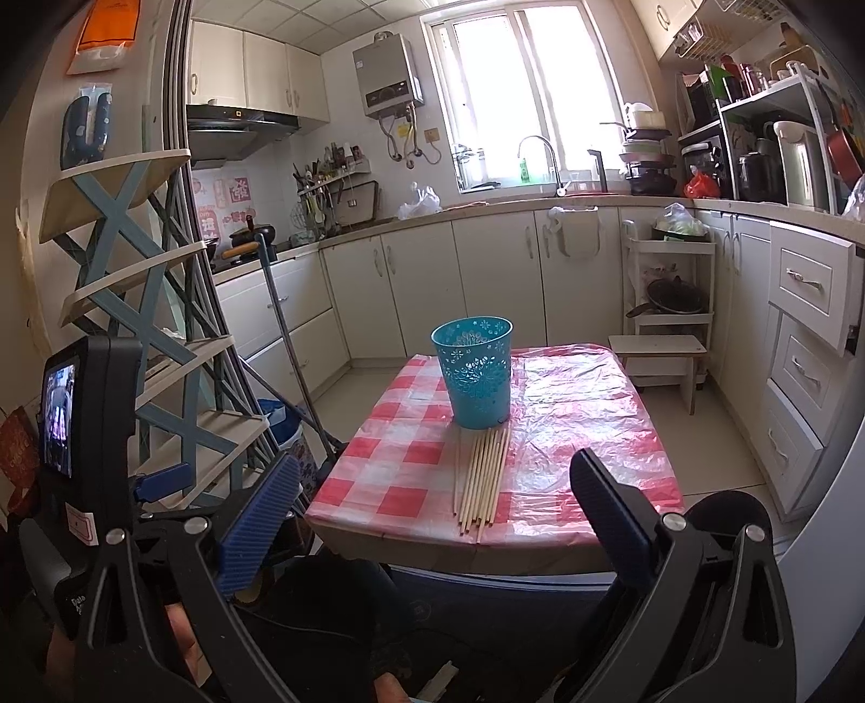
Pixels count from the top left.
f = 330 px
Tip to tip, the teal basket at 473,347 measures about 20 centimetres.
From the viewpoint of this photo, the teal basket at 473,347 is 48 centimetres away.
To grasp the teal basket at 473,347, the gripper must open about 11 centimetres.
